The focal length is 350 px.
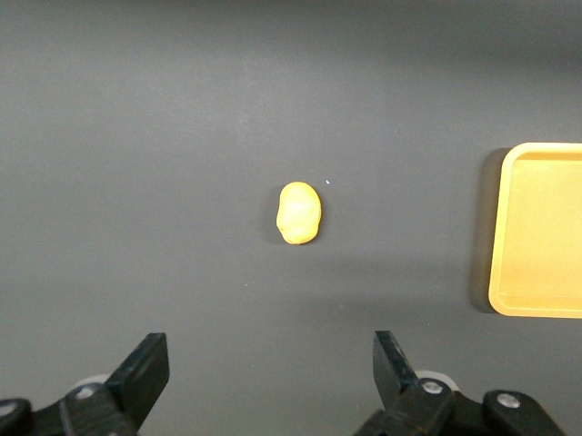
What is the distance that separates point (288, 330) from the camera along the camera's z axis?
1.945 ft

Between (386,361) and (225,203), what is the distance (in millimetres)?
468

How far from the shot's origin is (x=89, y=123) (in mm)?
559

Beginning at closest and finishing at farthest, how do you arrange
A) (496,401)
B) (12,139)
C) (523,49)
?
(496,401)
(523,49)
(12,139)

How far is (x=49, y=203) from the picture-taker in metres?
0.58

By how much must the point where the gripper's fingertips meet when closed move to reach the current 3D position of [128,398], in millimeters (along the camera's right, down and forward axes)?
(-45, -3, -47)

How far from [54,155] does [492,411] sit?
0.67 meters

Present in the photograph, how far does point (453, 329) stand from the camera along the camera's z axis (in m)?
0.58

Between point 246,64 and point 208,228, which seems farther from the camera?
point 208,228

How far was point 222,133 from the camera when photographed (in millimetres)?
551

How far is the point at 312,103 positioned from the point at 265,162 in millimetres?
115

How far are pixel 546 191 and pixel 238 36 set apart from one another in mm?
523

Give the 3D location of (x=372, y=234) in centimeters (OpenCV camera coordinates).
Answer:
(12.5, 2.1, 56.2)

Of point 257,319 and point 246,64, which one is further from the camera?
point 257,319

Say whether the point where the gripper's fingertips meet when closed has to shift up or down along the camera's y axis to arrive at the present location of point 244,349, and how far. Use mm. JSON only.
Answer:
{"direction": "down", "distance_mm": 156}

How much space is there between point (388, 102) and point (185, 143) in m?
0.32

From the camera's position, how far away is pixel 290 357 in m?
0.60

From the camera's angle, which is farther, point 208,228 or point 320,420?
point 320,420

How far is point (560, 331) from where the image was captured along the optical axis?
56.7cm

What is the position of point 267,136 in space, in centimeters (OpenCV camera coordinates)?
(-4.0, -13.3, 54.8)

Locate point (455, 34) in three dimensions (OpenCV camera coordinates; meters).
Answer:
(0.237, -0.276, 0.512)

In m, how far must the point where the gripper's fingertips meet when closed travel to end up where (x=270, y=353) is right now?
0.47

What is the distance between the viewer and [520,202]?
1.763 ft

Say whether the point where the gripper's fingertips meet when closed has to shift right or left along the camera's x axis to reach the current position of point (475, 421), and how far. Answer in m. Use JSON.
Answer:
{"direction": "right", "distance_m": 0.061}

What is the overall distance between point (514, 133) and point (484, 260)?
19.8 cm

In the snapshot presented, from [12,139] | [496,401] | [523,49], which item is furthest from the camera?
[12,139]

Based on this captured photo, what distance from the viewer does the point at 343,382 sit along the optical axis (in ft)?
1.97
